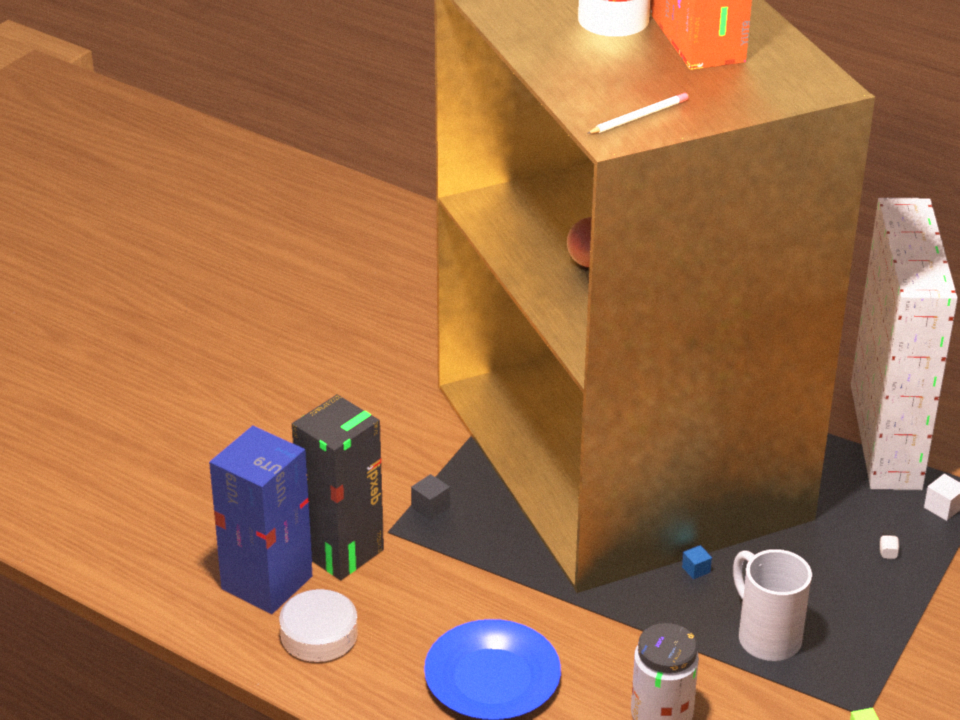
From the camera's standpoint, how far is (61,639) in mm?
3195

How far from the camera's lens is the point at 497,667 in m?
2.254

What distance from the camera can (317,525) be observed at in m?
2.343

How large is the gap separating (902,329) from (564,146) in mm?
463

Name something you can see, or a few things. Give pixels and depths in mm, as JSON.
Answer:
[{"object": "pen", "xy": [639, 113], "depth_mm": 2055}]

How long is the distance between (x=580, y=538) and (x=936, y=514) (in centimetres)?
46.0

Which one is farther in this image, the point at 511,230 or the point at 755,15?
the point at 511,230

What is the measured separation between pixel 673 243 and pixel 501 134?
415 mm

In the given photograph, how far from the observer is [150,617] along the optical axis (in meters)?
2.318

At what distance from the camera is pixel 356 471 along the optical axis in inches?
90.30

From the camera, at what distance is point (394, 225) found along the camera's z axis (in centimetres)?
293.7

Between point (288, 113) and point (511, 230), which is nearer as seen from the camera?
point (511, 230)

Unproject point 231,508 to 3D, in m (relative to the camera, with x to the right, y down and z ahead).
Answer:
(-0.271, 0.162, 2.257)

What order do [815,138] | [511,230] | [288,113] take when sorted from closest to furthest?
1. [815,138]
2. [511,230]
3. [288,113]

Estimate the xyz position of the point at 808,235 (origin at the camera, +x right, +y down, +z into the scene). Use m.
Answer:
(0.345, -0.131, 2.169)

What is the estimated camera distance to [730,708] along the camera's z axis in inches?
87.19

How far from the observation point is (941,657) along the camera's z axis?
2.276 meters

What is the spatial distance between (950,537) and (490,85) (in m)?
0.754
